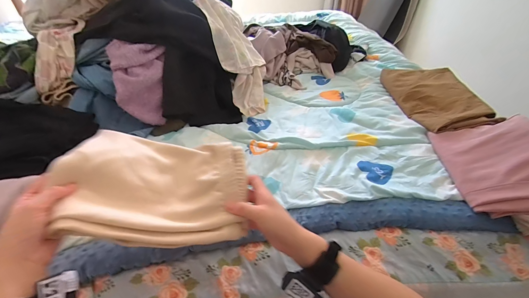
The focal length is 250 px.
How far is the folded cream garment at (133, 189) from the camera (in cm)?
42.2
